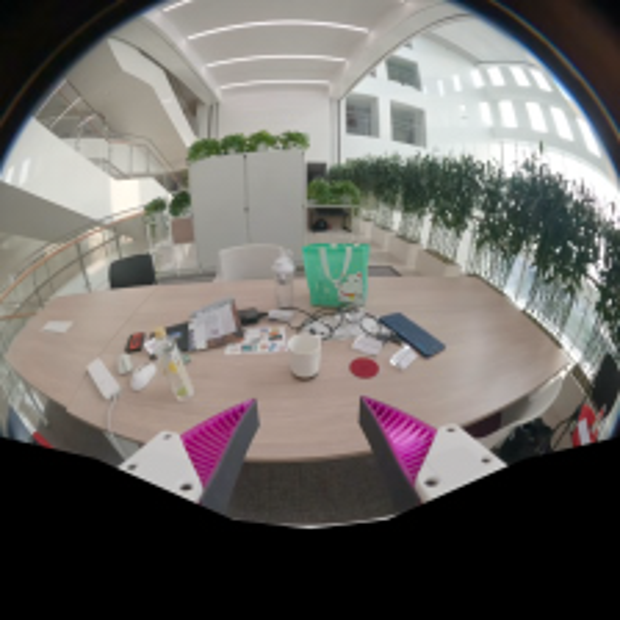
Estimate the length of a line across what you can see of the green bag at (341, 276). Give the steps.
Real size ≈ 23.8 cm
Edges: (308, 276), (366, 276)
Size in pixels = 366 - 308 = 58 px
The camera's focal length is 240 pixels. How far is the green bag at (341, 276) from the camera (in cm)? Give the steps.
Depth = focal length * real size / size in pixels = 240 * 23.8 / 58 = 98.5 cm
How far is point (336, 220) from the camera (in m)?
3.464
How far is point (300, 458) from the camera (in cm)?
45.1
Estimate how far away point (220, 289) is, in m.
1.227
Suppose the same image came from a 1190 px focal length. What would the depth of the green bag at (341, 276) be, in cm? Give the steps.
Depth = focal length * real size / size in pixels = 1190 * 23.8 / 58 = 488.3 cm
